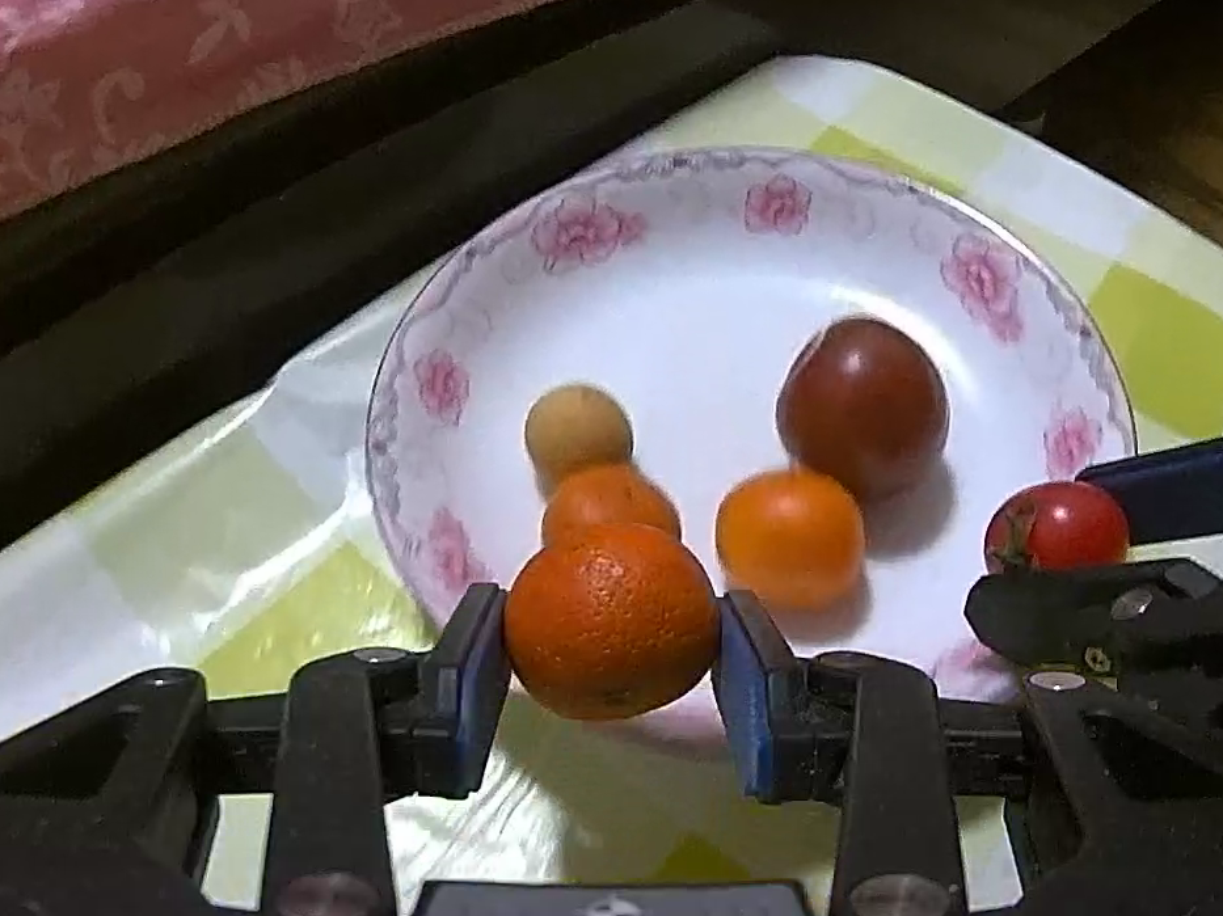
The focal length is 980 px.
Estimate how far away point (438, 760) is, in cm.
10.2
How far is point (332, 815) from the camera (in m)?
0.07
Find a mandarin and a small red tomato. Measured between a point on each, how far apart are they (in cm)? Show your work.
Mandarin: pixel (614, 617), depth ≈ 13.3 cm
Small red tomato: pixel (1065, 523), depth ≈ 15.9 cm
Offset across the image ≈ 8.1 cm
Depth offset = 15.9 − 13.3 = 2.6 cm
Straight-line distance = √(offset across the image² + depth offset²) = √(8.1² + 2.6²) = 8.5 cm
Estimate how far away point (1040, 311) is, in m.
0.24
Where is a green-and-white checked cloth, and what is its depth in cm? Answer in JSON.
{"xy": [235, 558], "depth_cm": 23.4}
